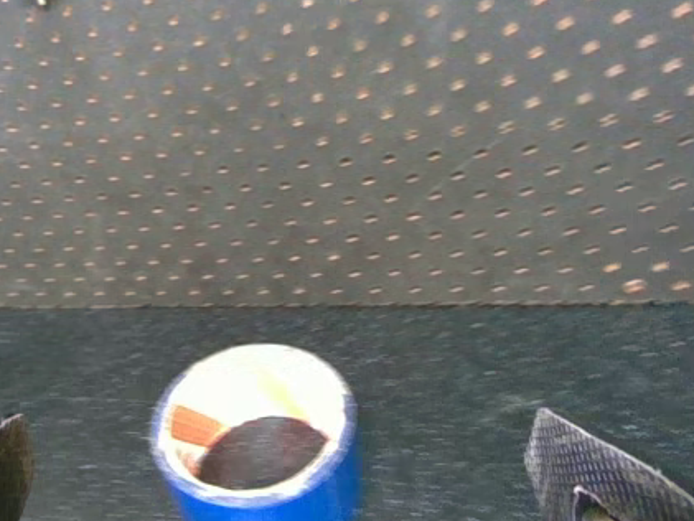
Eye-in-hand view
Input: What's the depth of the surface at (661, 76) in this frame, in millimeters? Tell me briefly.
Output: The surface at (661, 76) is at a depth of 286mm.
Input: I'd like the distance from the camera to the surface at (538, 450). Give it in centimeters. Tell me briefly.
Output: From where the picture was taken, the surface at (538, 450) is about 10.1cm away.
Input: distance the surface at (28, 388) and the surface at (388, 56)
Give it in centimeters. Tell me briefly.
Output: Going straight from the surface at (28, 388) to the surface at (388, 56) covers 30.1cm.
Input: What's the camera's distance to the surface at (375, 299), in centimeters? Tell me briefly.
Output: From where the picture was taken, the surface at (375, 299) is about 36.8cm away.
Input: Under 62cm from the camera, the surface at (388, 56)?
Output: yep
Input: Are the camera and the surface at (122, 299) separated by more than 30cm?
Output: yep
